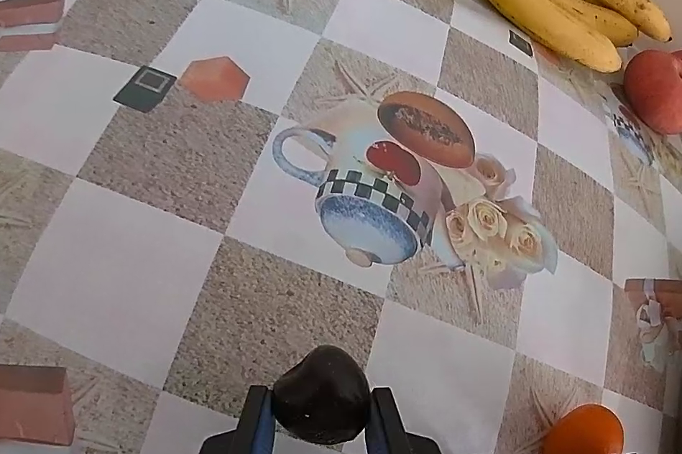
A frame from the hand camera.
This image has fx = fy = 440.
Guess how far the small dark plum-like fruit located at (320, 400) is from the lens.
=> About 10.8 centimeters from the camera.
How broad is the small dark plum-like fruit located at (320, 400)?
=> 2.6 centimeters
